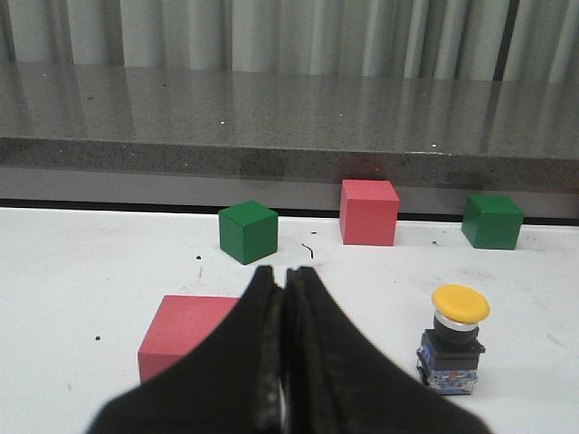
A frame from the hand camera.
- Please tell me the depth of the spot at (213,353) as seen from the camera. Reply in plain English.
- The depth of the spot at (213,353) is 3.0 inches.
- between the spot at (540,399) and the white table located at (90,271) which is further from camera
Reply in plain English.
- Measured from the camera, the farther of the spot at (540,399) and the white table located at (90,271) is the white table located at (90,271).
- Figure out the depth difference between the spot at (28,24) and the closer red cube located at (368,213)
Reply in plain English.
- The spot at (28,24) sits deeper in the scene than the red cube located at (368,213), by 24.1 inches.
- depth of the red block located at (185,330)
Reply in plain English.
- The camera is separated from the red block located at (185,330) by 11.5 inches.
